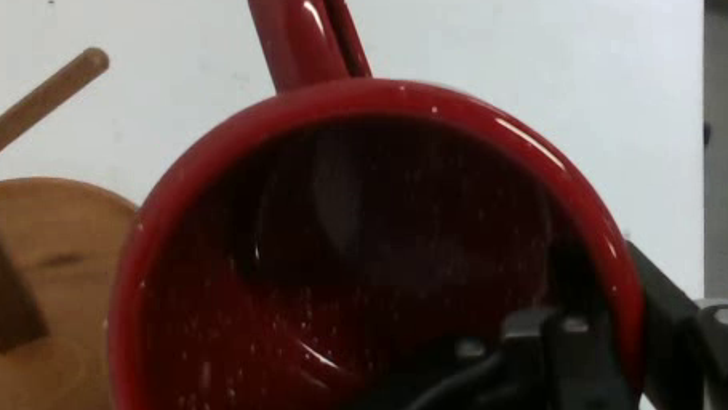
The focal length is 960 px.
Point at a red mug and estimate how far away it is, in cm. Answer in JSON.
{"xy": [362, 218], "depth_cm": 22.4}
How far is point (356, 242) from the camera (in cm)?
22.5
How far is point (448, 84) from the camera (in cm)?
55.4
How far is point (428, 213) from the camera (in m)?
0.223
